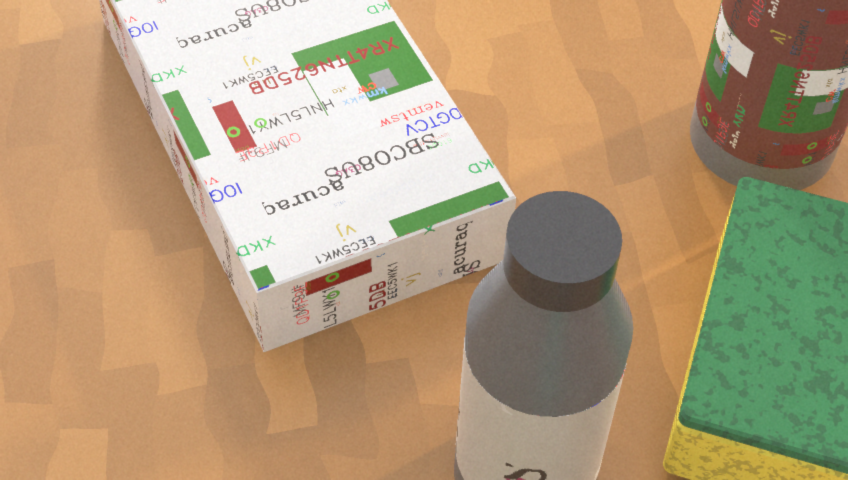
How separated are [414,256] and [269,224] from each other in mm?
51

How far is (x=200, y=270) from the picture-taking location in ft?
1.72

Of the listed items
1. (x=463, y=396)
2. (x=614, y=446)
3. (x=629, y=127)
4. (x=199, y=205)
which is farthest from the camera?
(x=629, y=127)

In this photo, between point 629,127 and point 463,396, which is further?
point 629,127

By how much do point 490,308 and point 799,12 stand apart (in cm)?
16.6

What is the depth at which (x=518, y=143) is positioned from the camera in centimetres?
56.3

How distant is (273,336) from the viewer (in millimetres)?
497

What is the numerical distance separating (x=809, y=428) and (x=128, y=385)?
0.23m

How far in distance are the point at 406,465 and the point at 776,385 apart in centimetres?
12.2

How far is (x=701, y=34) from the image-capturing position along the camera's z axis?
60.1 cm

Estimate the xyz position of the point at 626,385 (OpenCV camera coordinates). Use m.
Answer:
(0.070, 0.050, 0.498)

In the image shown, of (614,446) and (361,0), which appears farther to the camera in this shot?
(361,0)

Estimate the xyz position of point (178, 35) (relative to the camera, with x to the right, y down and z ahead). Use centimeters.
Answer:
(-9.2, -7.7, 54.1)

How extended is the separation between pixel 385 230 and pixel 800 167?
0.16 meters

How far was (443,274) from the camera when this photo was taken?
1.691 ft

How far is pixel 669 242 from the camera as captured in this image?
535 mm

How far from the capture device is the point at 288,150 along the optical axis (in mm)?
509

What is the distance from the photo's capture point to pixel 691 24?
1.984ft

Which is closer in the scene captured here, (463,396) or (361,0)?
(463,396)

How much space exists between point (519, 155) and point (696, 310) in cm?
9.4

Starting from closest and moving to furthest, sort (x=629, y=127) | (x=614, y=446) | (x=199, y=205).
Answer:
(x=614, y=446) → (x=199, y=205) → (x=629, y=127)

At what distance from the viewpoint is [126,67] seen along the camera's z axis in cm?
58.0

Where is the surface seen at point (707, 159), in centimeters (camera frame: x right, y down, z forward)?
(10.9, -3.1, 55.5)
